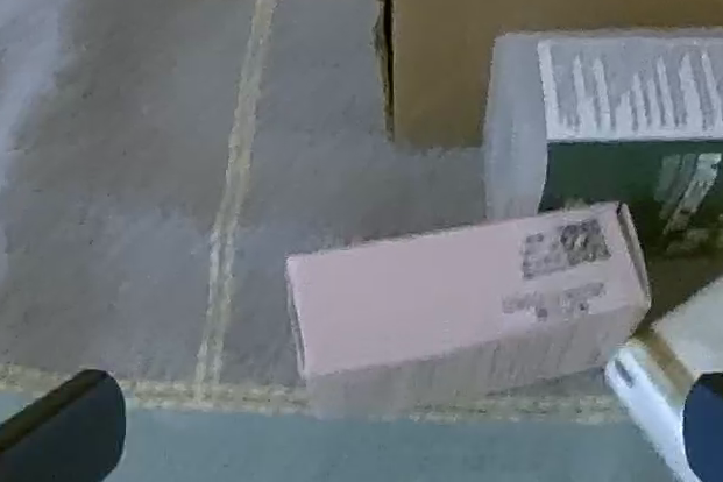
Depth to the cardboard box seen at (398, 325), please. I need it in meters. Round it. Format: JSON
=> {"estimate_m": 0.18}
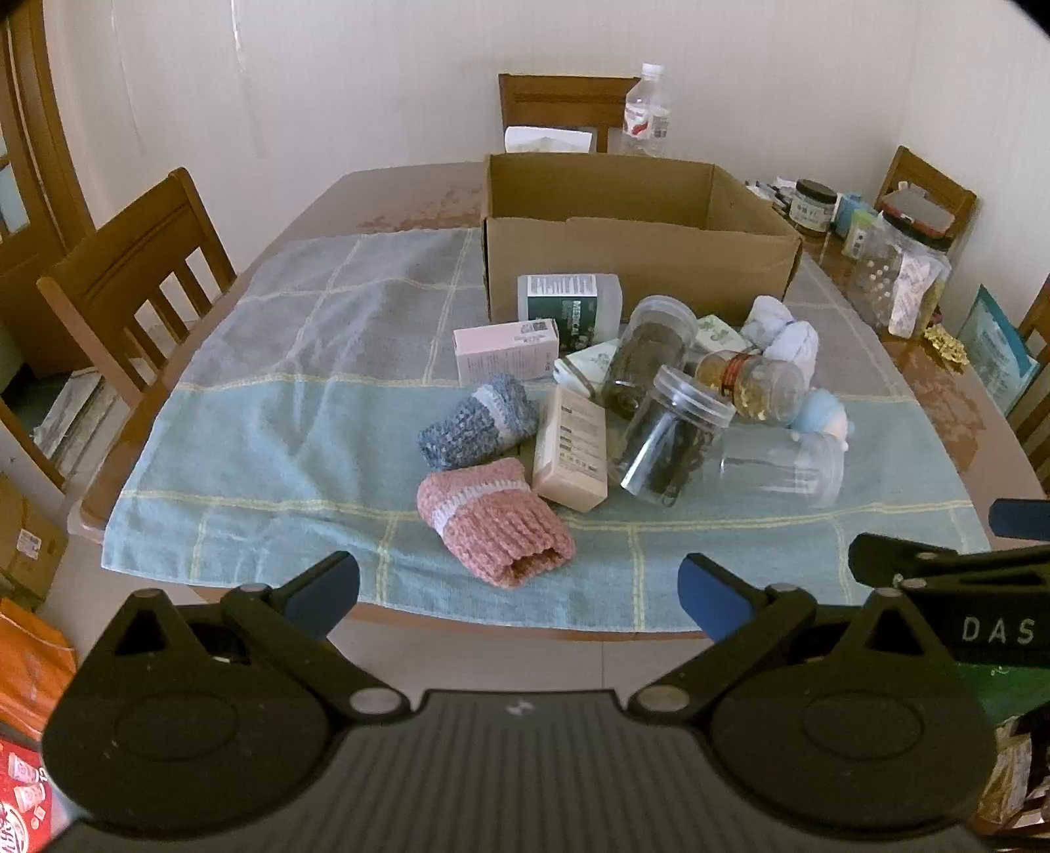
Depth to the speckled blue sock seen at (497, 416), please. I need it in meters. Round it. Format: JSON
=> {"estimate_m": 0.30}
